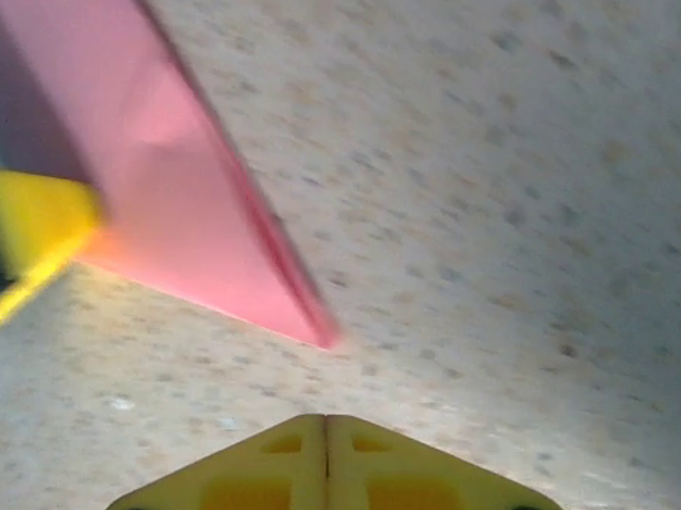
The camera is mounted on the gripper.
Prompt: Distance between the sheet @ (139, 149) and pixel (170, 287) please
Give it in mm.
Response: ~45 mm

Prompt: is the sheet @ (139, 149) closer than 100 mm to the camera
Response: No

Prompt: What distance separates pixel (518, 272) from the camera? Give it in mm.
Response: ~117 mm

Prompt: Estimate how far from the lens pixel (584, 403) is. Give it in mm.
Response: ~112 mm

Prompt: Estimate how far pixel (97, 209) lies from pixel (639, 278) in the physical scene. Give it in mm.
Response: ~165 mm

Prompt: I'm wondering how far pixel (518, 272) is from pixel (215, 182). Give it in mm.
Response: ~89 mm

